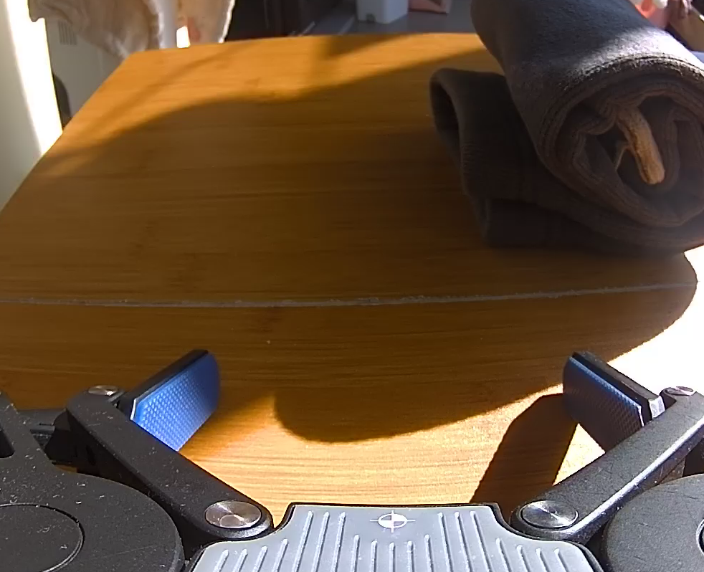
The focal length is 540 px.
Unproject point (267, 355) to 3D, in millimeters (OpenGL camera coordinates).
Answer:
(-27, -22, -167)

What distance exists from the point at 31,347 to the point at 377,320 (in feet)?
0.415

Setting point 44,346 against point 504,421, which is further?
point 44,346

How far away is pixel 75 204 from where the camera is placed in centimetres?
23.0

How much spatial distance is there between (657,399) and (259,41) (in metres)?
0.365

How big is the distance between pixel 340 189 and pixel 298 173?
0.024 metres

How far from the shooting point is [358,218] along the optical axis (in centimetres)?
21.3

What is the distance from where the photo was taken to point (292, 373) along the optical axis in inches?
6.37

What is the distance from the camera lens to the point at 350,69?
320mm

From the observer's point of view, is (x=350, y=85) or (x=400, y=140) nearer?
(x=400, y=140)

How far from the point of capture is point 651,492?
0.206 feet

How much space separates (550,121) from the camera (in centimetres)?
14.9

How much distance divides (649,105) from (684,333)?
0.080 metres

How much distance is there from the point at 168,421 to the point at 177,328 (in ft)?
0.219

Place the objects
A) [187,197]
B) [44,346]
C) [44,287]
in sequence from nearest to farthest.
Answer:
[44,346], [44,287], [187,197]

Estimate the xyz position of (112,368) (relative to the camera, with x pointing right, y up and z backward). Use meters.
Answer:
(-0.079, -0.029, -0.164)

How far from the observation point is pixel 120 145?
267 millimetres

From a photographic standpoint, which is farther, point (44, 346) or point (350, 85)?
point (350, 85)

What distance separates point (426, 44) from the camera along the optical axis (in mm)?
348

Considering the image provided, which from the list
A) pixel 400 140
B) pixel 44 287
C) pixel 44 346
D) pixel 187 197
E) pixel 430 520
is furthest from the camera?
pixel 400 140

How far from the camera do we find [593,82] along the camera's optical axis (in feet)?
0.457

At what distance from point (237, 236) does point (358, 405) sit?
0.090 meters

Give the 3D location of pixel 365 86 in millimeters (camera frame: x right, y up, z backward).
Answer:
(7, 117, -301)
